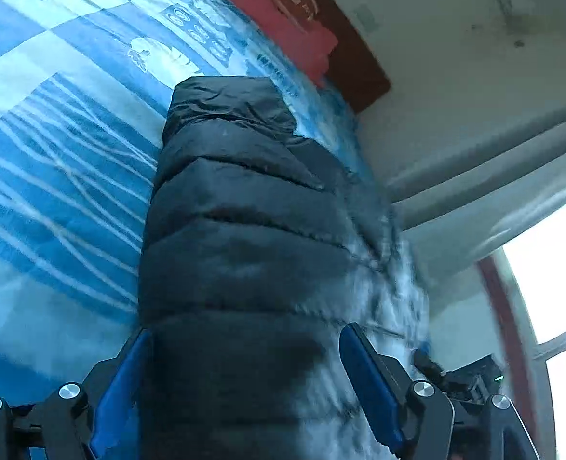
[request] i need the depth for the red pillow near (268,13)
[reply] 38.0 inches
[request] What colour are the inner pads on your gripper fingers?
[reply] They are blue.
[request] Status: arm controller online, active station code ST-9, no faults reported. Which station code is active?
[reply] ST-9
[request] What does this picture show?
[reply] It shows a dark puffer garment laid out on a blue and white patterned sheet, with gripper fingers in the foreground and a bright window off to the right.
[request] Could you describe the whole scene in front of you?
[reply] A dark quilted puffer garment lies on a blue patterned sheet, with my gripper fingers reaching in from the bottom edge. Behind it is something red next to a dark reddish-brown panel. On the right there are pale curtain-like folds and a bright window, and the whole view is tilted.
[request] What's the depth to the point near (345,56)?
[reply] 58.9 inches
